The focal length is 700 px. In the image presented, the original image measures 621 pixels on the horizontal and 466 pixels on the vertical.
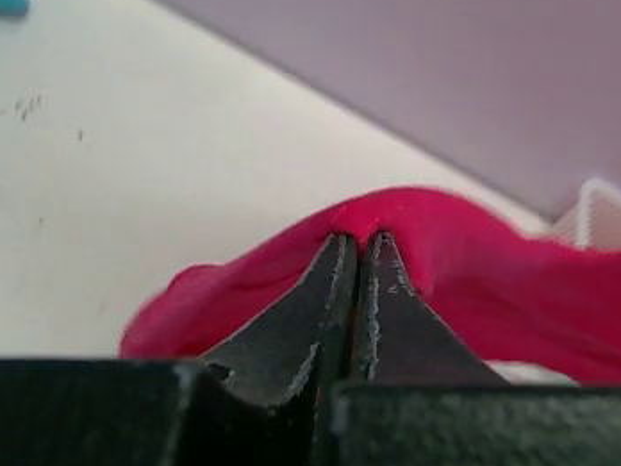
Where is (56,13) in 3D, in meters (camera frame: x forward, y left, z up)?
(0.664, 0.236, 0.206)

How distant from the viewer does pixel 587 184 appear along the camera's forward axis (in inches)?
32.63

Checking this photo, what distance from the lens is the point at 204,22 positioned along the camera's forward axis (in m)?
0.738

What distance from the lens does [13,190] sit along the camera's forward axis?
0.602 meters

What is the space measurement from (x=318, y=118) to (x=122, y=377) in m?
0.757

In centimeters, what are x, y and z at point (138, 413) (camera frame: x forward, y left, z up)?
(3.5, 0.8, -0.8)

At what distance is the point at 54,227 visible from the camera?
608mm

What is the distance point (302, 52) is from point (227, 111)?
105 mm

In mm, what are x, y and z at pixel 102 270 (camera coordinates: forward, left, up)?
(617, 173, -30)

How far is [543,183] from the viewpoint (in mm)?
865

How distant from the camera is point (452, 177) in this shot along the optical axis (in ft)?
2.827

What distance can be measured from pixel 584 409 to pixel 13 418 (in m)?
0.027

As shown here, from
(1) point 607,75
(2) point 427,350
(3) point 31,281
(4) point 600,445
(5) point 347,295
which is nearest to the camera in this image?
(4) point 600,445

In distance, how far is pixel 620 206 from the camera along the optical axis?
2.762ft

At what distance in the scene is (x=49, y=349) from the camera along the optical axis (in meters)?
0.580

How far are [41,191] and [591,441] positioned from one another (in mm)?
628

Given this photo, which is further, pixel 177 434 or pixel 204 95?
pixel 204 95

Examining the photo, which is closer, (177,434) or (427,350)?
(177,434)

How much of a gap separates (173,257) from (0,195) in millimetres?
149

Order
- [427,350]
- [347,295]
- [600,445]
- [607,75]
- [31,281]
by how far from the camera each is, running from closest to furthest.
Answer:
[600,445], [427,350], [347,295], [31,281], [607,75]

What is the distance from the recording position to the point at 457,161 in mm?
865

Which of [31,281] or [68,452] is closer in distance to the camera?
[68,452]

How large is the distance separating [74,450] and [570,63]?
711 mm
